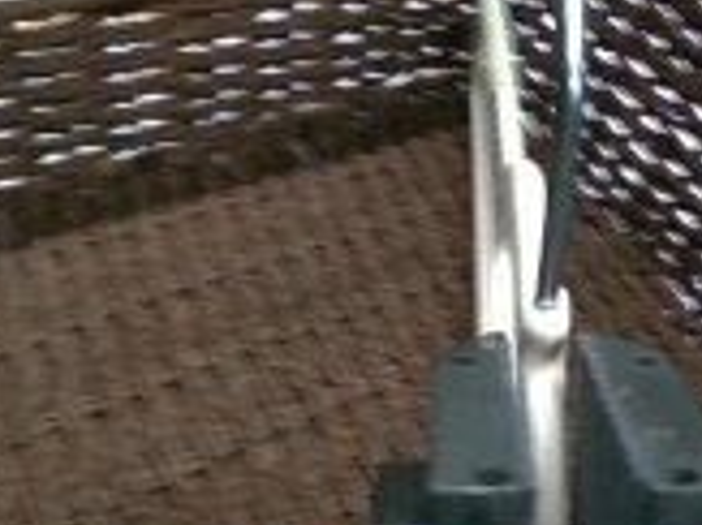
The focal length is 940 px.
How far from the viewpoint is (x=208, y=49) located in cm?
28.4

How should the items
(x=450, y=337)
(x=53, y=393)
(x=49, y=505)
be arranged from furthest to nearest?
(x=450, y=337) → (x=53, y=393) → (x=49, y=505)

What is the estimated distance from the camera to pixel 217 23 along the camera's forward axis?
0.917ft

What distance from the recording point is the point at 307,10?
0.956 ft

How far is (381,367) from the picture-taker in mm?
263

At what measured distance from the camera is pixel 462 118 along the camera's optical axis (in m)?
0.33

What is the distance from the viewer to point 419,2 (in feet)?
1.02

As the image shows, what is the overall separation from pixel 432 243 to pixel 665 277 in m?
0.07

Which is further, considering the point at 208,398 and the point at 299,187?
the point at 299,187

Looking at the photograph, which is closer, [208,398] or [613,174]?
[208,398]

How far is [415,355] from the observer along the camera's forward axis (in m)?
0.27

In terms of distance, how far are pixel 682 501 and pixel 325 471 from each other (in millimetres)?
175

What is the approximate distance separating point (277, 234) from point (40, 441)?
0.09 m

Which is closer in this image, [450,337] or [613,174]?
[450,337]

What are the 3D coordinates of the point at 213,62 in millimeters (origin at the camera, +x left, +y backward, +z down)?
(39, -288, -58)

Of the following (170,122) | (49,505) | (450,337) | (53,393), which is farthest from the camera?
(170,122)

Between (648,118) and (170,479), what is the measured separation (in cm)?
17.0

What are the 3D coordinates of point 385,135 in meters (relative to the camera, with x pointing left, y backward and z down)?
(-0.013, -0.324, -0.043)

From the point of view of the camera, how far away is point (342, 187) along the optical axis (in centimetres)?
30.7

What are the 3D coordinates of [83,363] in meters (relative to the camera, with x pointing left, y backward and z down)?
(0.070, -0.257, 0.027)

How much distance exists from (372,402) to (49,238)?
0.347ft

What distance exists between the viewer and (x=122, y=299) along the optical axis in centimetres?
27.2

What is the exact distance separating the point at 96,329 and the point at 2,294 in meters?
0.03
